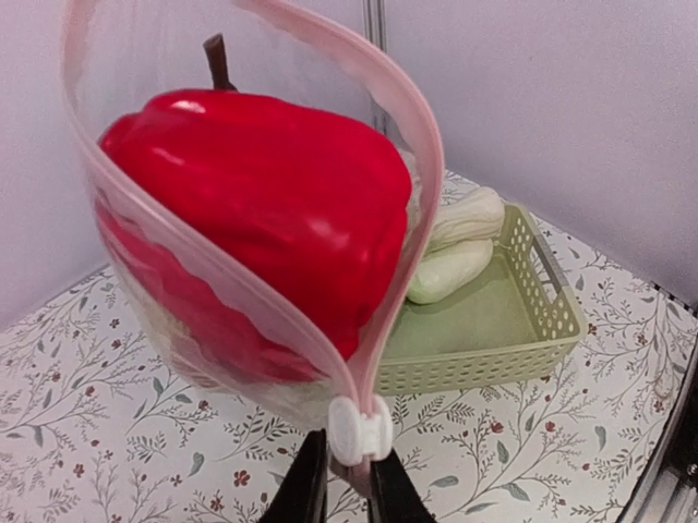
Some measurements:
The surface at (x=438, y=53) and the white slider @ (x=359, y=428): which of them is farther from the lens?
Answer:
The surface at (x=438, y=53)
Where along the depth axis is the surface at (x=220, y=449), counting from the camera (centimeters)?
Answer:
31.7 centimeters
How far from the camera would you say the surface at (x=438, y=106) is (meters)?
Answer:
0.666 meters
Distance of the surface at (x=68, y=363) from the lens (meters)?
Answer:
0.395 meters
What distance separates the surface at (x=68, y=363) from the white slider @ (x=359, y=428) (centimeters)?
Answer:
50.7 centimeters
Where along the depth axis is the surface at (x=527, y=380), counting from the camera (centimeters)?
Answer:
34.2 centimeters
